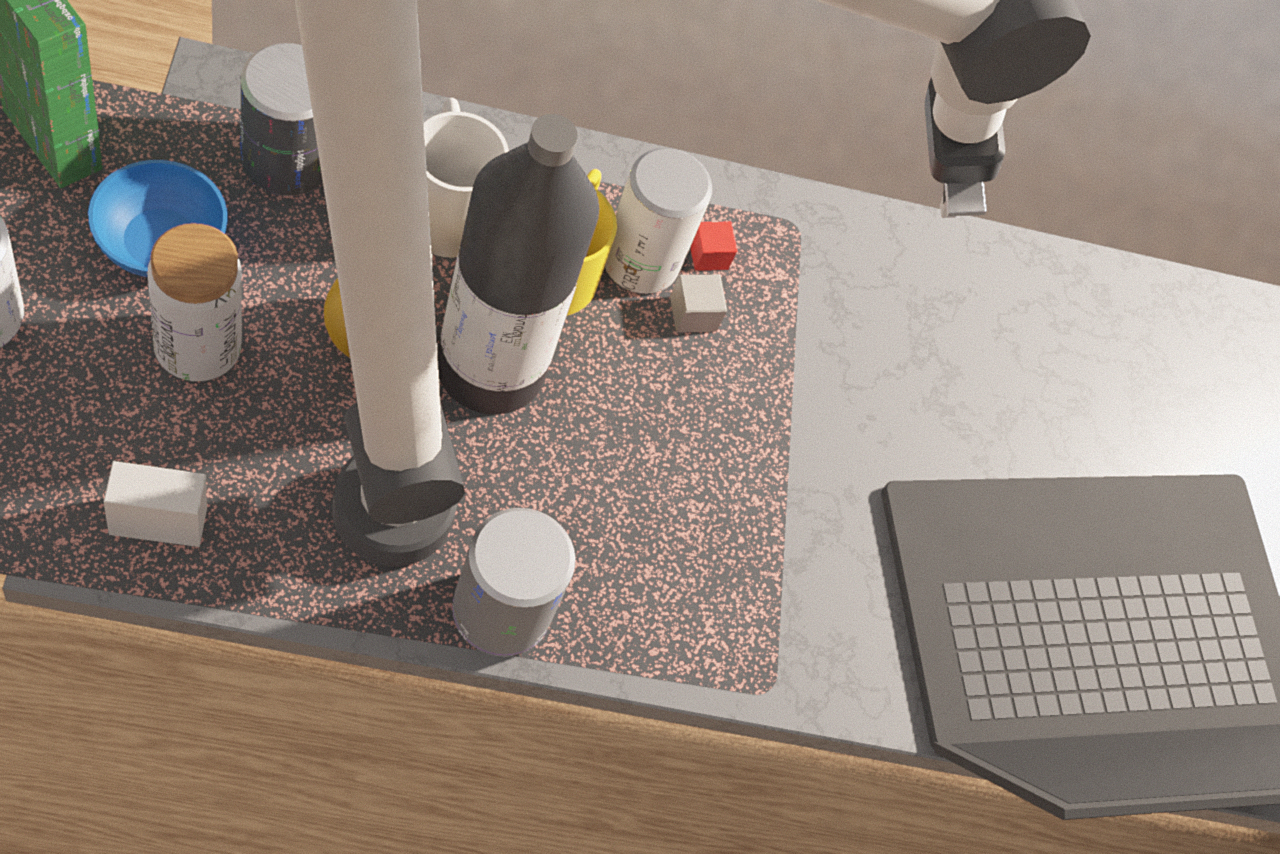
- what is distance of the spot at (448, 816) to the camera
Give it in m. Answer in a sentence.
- The spot at (448, 816) appears at a camera distance of 2.06m.
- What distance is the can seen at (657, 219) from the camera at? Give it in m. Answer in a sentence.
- From the lens, the can seen at (657, 219) is about 1.32m away.
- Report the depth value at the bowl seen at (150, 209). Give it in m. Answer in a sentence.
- Seen from the camera, the bowl seen at (150, 209) lies at a depth of 1.36m.
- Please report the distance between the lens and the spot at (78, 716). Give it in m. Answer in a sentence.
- The spot at (78, 716) sits 2.03m from the camera.
